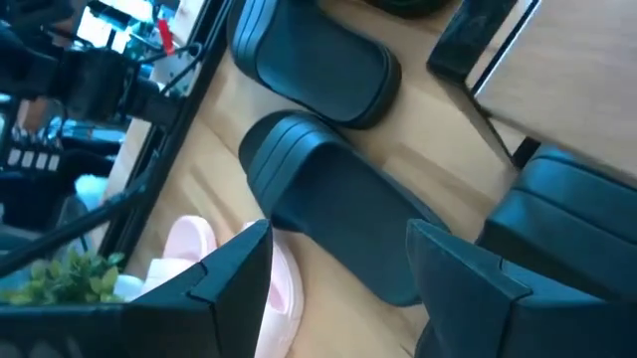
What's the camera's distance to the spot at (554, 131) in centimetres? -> 10.0 cm
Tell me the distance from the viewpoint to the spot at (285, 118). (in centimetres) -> 31.3 cm
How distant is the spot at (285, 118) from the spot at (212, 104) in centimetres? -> 21.1 cm
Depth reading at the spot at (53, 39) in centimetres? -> 34.5 cm
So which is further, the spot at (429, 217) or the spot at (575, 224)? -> the spot at (429, 217)
